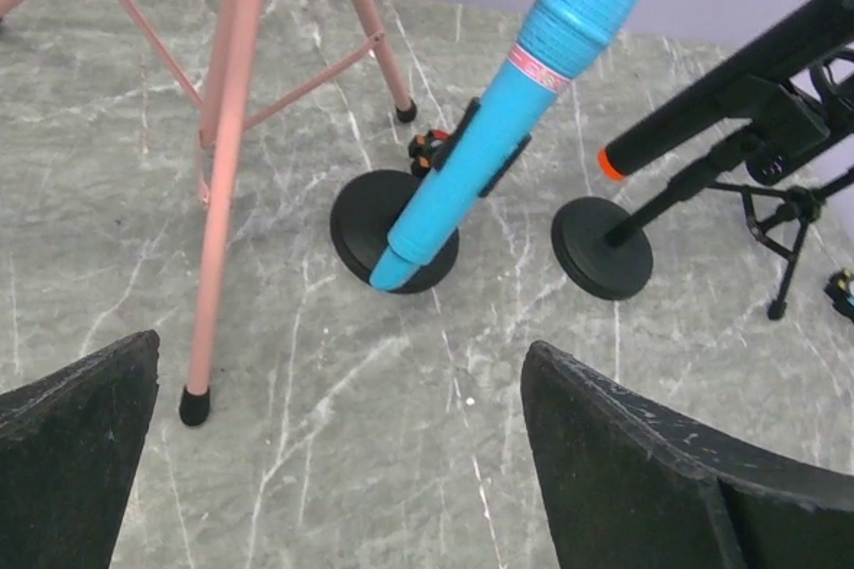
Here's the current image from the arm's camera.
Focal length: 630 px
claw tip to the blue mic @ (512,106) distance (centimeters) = 23.1
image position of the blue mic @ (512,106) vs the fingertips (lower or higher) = higher
